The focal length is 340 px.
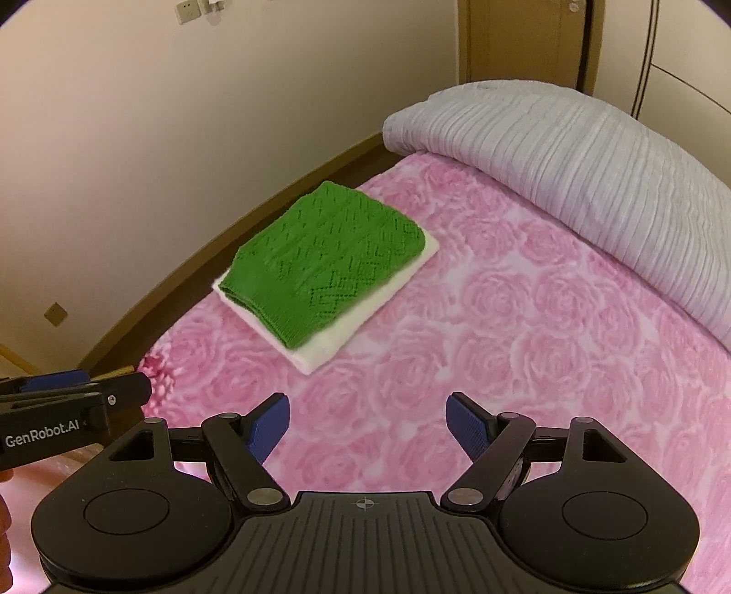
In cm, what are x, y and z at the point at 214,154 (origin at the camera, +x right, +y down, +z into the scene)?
(-59.2, -64.1, 114.2)

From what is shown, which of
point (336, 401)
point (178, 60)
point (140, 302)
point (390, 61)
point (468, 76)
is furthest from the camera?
point (468, 76)

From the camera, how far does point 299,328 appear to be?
44.0cm

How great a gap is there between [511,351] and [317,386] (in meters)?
0.286

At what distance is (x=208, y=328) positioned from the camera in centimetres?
53.5

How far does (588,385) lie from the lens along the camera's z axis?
16.95 inches

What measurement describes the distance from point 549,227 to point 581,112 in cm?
36.0

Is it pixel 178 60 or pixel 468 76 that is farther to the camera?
pixel 468 76

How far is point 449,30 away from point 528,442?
7.546 feet

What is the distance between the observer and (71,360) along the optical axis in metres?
1.059

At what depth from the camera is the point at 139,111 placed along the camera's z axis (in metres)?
0.812

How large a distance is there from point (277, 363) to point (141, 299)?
111.3 cm

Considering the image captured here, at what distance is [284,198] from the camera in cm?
151.6

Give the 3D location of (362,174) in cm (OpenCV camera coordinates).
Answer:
(-1.9, -72.0, 161.8)

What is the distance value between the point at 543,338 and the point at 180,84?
1306 mm

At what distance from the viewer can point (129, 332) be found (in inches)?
48.27

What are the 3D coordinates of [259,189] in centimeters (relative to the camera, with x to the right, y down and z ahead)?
(-47.6, -57.2, 140.2)

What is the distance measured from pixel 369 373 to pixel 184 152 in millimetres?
1128

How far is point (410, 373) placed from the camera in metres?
0.468

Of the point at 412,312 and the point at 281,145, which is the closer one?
the point at 412,312

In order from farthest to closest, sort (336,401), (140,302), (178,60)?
(140,302), (178,60), (336,401)

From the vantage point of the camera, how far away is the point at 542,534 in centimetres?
4.4

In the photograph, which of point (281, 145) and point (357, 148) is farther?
point (357, 148)
